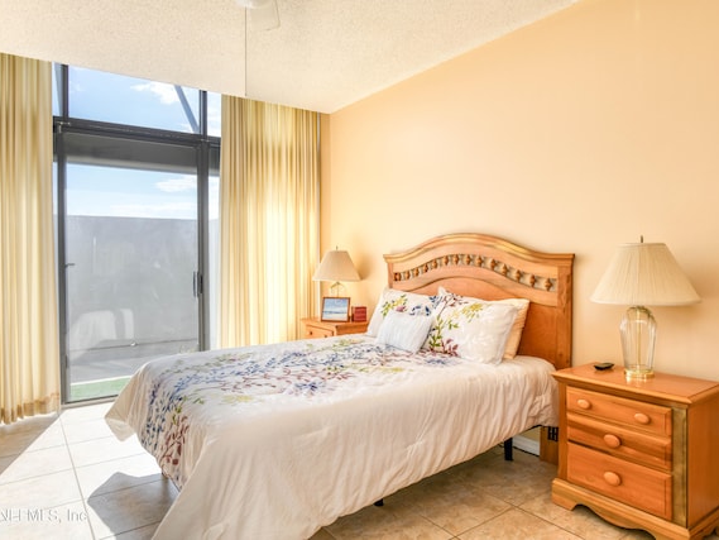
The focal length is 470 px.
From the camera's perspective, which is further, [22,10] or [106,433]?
[106,433]

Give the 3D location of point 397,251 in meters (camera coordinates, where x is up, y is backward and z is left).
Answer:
(0.17, -4.22, -0.33)

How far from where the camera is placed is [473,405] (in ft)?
7.93

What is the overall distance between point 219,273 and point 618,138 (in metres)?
3.47

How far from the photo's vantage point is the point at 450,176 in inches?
145

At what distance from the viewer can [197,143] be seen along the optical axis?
15.1 feet

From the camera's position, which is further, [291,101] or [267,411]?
[291,101]

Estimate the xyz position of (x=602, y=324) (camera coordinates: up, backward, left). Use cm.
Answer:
(-31, -277, -140)

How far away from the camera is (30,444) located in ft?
10.6

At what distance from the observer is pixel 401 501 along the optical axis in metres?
2.48

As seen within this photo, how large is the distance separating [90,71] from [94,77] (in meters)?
0.06

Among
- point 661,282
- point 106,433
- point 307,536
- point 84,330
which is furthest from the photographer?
point 84,330

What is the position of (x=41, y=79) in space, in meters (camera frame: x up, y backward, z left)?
(1.53, -3.76, 2.55)

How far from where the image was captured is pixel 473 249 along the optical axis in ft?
11.2

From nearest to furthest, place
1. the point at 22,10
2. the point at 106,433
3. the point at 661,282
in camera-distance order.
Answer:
the point at 661,282, the point at 22,10, the point at 106,433

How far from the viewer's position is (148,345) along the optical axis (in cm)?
441

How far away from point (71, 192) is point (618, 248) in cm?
415

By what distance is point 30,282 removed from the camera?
3.73 meters

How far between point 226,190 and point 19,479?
2.80 meters

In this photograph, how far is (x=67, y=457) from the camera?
3019 mm

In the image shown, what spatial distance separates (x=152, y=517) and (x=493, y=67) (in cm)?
344

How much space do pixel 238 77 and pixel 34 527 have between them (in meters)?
3.34

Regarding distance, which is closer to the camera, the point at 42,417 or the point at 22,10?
the point at 22,10
